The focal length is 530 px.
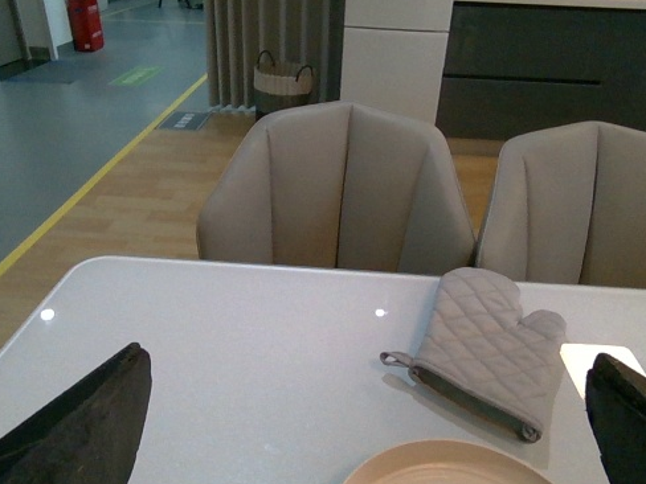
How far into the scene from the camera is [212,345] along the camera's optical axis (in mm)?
630

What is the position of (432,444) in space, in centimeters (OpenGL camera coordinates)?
(9.9, -18.4, -47.3)

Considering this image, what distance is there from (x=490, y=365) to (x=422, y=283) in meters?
0.216

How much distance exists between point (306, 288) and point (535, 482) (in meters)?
0.388

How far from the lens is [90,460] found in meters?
0.077

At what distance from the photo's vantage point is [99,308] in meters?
0.689

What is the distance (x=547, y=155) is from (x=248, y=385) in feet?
2.023

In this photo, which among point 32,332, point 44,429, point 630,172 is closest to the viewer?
point 44,429

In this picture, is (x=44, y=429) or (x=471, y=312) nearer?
(x=44, y=429)

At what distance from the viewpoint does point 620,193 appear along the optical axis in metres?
0.872

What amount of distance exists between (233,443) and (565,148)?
701 millimetres

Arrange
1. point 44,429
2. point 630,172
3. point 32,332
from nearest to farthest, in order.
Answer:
point 44,429, point 32,332, point 630,172

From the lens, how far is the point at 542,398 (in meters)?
0.517

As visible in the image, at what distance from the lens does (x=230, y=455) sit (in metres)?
0.486

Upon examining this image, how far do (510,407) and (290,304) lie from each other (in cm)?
31.4

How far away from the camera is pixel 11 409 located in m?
0.530

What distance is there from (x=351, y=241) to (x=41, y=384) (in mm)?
559

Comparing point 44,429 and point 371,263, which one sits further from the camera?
point 371,263

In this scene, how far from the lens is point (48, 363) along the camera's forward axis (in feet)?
1.949

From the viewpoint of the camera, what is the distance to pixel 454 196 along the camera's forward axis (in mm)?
879

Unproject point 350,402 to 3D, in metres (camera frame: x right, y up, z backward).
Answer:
(0.028, -0.168, -0.550)

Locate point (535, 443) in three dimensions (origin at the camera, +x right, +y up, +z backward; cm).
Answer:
(20.6, -19.6, -50.6)

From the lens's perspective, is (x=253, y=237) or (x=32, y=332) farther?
(x=253, y=237)
